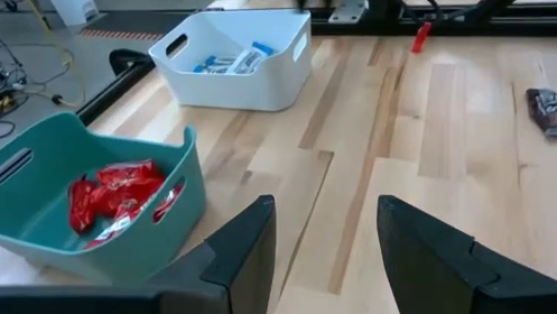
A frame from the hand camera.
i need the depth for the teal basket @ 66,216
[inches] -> 15.2
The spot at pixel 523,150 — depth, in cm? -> 34.1
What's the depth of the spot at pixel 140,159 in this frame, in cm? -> 39.3
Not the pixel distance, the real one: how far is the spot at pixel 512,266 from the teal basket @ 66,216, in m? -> 0.418
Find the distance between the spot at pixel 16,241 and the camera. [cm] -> 26.5
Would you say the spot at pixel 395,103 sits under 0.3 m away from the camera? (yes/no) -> No.
